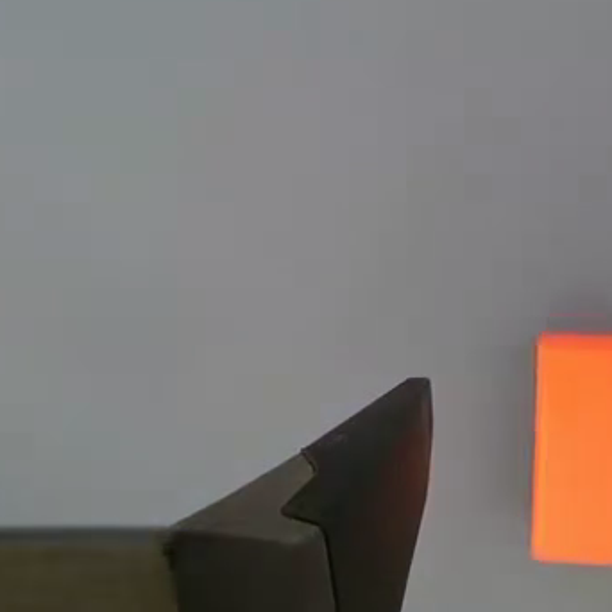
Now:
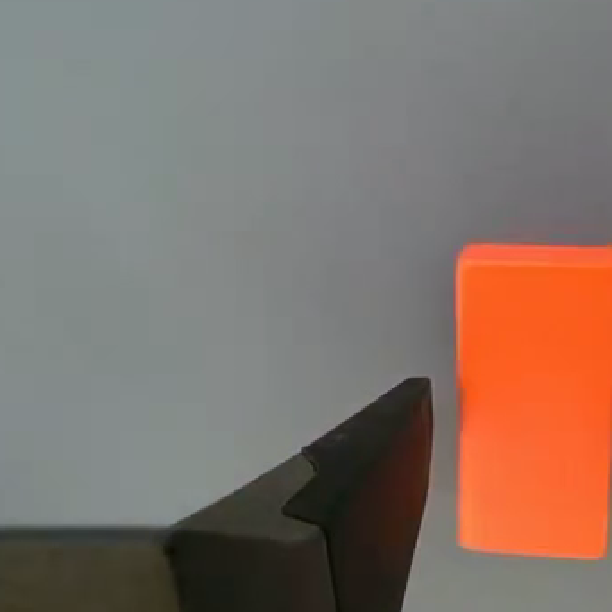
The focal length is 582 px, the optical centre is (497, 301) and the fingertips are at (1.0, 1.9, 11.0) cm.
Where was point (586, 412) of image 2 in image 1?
out of view
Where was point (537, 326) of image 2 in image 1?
[596, 391]
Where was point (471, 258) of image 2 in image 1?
[545, 342]
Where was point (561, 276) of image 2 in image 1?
out of view
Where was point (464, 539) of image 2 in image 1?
[535, 552]
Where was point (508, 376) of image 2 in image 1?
[575, 426]
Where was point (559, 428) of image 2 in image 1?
out of view
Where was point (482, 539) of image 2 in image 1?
[546, 551]
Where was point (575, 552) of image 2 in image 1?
out of view
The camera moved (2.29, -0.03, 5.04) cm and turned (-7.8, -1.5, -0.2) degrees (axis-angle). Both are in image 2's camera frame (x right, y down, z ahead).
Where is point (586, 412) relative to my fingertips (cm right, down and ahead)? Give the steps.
Match in image 1: out of view, so can't triangulate
Depth by eye ≈ 11.2 cm
Right of the camera = (x - centre x) · depth / focal length = (586 - 497) · 11.2 / 582 = 1.7 cm
Down from the camera = (y - centre y) · depth / focal length = (412 - 301) · 11.2 / 582 = 2.1 cm
From the fingertips = (right, down, depth) - fingertips = (1.7, 2.1, 11.2) - (1.0, 1.9, 11.0) = (0.7, 0.2, 0.2) cm
Between the fingers? yes
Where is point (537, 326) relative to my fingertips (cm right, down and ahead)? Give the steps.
Match in image 1: (596, 391)
Lens distortion: small
Corrected for the turn = (596, 391) rotated by (7.8, 1.5, 0.2) degrees = (610, 312)
Shift in x = 610 - 537 = 73 px
Pixels from centre = 610 - 497 = 113 px
Depth = (focal length · move right - pixels from centre · move ahead) / shift = (582 · 2.29 - 113 · 5.04) / 73 = (1332.78 - 569.52) / 73 = 763.26 / 73 = 10.5 cm
Right of the camera = (x - centre x) · depth / focal length = (537 - 497) · 10.5 / 582 = 0.7 cm
Down from the camera = (y - centre y) · depth / focal length = (326 - 301) · 10.5 / 582 = 0.5 cm
From the fingertips = (right, down, depth) - fingertips = (0.7, 0.5, 10.5) - (1.0, 1.9, 11.0) = (-0.3, -1.4, -0.5) cm
Between the fingers? maybe
